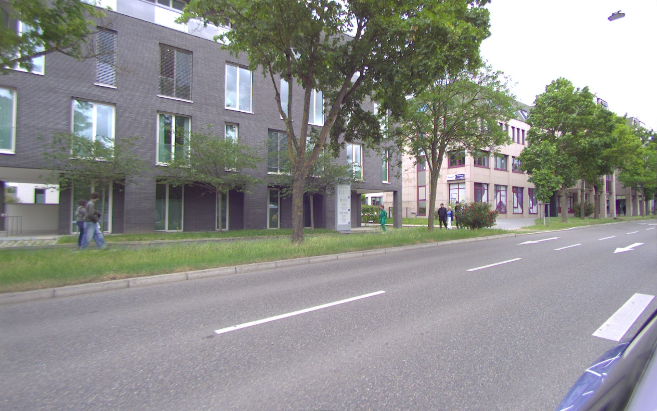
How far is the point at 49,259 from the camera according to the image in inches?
299

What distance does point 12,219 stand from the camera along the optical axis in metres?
21.1

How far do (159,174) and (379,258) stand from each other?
10.9 metres

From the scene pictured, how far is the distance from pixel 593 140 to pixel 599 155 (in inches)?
136

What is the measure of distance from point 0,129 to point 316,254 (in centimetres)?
1485

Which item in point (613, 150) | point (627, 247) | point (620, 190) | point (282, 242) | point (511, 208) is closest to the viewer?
point (282, 242)

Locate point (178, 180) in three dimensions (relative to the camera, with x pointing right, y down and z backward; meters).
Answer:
(-6.72, -0.94, -15.70)

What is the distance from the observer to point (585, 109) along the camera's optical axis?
2596cm

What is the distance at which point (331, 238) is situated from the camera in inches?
484

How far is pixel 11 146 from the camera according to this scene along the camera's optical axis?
14349 mm

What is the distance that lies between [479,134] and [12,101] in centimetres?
2062

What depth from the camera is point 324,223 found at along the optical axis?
76.6 ft

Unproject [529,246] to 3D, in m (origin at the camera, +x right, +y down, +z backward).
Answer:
(7.36, 1.55, -12.18)

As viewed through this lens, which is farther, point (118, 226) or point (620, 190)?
point (620, 190)

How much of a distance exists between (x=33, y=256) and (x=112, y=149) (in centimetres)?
693

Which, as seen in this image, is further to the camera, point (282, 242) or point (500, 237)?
point (500, 237)

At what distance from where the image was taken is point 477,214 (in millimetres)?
18028

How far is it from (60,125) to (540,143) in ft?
105

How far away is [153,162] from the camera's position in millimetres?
17217

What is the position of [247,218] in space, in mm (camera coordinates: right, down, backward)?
(-4498, 952, -19998)

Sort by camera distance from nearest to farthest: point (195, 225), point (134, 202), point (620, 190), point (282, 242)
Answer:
point (282, 242), point (134, 202), point (195, 225), point (620, 190)

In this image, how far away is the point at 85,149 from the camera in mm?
13001
